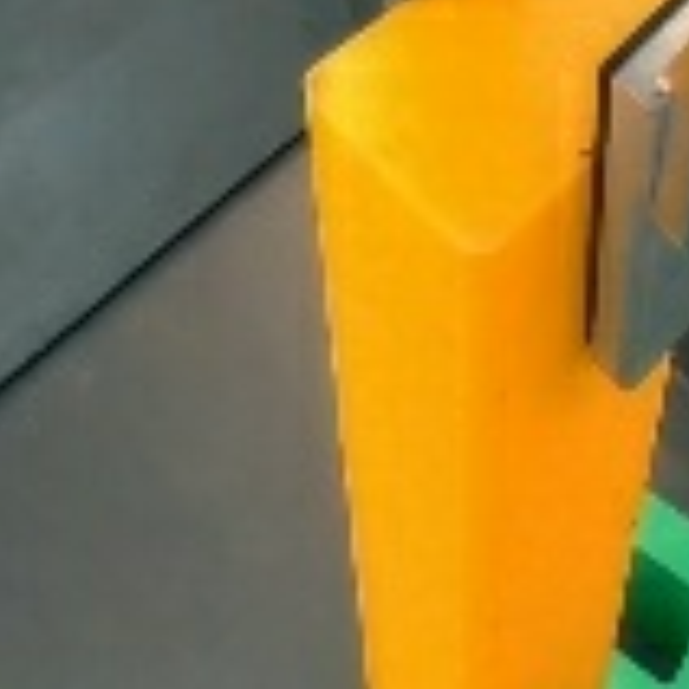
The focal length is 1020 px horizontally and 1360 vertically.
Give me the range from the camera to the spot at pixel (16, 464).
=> around 20.6 inches
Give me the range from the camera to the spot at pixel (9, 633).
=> around 18.8 inches
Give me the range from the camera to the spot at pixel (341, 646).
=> around 17.8 inches
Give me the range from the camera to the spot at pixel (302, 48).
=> around 23.9 inches
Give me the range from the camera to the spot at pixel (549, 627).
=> around 7.1 inches
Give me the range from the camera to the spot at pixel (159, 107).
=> around 22.7 inches
